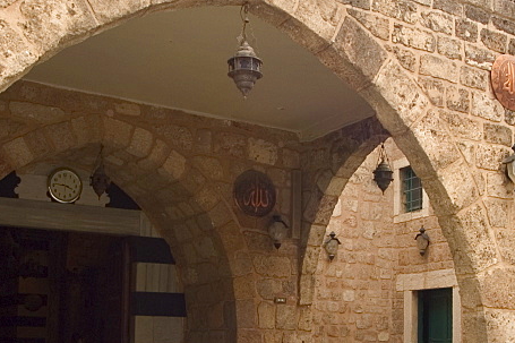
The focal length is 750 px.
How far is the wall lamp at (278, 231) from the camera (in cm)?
757.0
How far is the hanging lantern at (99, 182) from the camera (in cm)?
710.9
